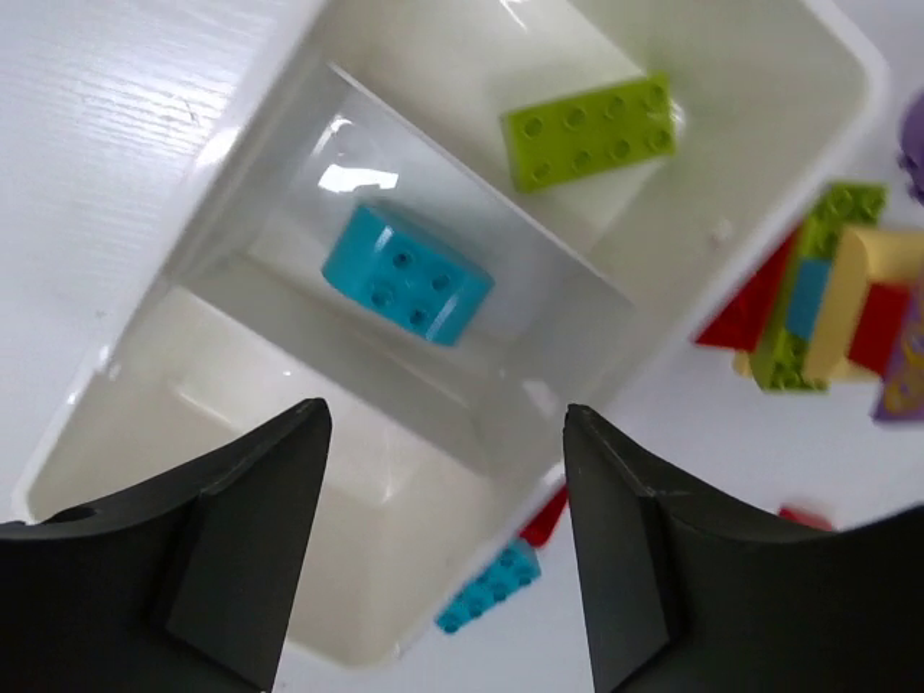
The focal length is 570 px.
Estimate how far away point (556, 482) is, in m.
0.188
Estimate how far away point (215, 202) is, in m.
0.167
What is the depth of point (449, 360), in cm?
27.1
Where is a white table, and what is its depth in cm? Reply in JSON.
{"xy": [117, 130], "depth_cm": 22.3}
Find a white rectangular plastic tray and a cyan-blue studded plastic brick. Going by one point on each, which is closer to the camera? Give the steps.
White rectangular plastic tray: at (391, 493), depth ≈ 29.3 cm
Cyan-blue studded plastic brick: at (407, 273), depth ≈ 21.1 cm
Depths: 21.1 < 29.3
Closer to the camera: cyan-blue studded plastic brick
